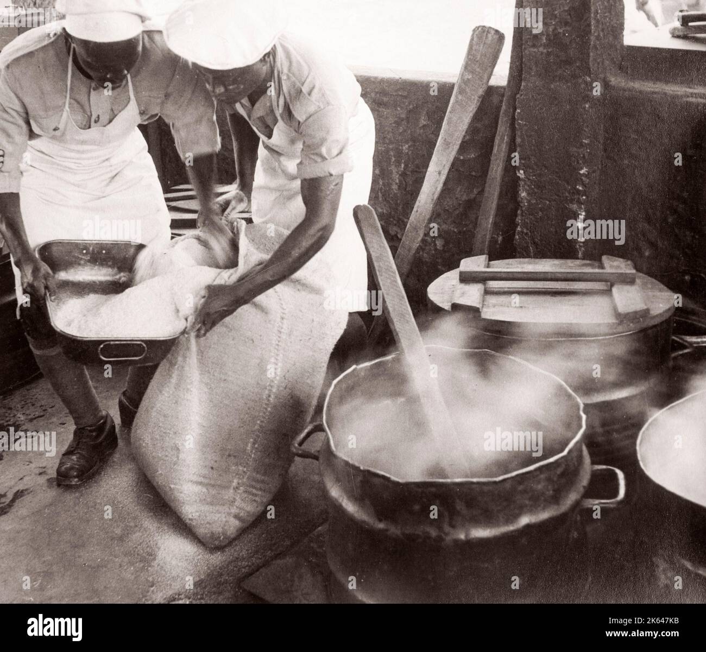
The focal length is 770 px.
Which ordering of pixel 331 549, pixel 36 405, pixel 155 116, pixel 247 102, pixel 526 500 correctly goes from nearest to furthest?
pixel 526 500 < pixel 331 549 < pixel 247 102 < pixel 155 116 < pixel 36 405

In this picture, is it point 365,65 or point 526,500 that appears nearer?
point 526,500

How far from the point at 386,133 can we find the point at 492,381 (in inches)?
68.9

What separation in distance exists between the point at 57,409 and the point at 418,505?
2.56m

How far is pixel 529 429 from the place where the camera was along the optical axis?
8.14 ft

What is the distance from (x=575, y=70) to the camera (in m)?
3.05

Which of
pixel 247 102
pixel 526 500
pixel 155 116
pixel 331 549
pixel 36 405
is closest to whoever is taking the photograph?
pixel 526 500

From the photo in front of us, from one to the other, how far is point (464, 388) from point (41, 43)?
6.35 feet

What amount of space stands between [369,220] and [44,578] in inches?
67.8

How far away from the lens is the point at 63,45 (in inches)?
110

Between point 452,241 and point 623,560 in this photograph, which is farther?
point 452,241

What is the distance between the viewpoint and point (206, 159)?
10.8 feet

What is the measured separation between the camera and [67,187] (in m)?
3.20

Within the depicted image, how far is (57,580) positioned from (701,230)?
277 cm

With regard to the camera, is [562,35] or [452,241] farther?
[452,241]

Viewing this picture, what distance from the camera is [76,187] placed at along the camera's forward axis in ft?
10.6

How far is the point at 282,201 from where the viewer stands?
3.14m

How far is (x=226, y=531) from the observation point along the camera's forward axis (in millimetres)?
2828

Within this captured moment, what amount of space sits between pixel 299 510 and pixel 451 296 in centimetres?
104

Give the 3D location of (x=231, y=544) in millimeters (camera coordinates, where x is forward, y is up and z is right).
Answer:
(2861, -809, -450)

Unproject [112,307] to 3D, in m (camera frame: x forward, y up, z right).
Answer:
(2.60, 0.06, -0.81)

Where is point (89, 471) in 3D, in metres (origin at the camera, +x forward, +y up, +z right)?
(3.30, -0.62, -1.12)

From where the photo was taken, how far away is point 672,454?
2445 millimetres
